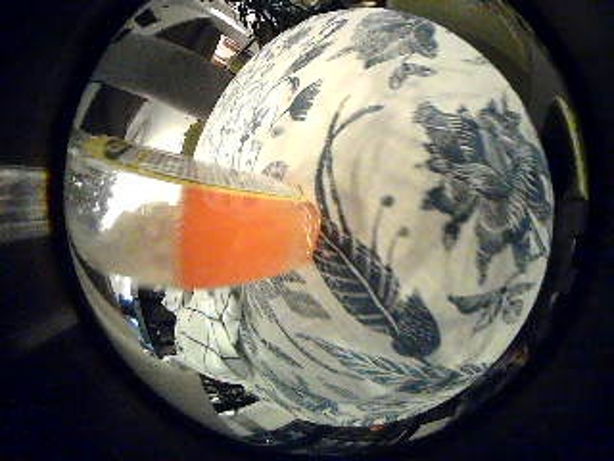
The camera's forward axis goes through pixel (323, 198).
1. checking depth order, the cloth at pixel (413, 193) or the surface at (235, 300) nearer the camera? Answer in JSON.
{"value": "cloth at pixel (413, 193)"}
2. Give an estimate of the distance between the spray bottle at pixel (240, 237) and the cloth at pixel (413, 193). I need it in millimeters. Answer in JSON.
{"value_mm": 64}
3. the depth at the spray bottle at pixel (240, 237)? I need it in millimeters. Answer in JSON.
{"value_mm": 36}
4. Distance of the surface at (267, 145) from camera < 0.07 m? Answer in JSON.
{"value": false}
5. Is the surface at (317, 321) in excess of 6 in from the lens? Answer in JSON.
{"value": false}
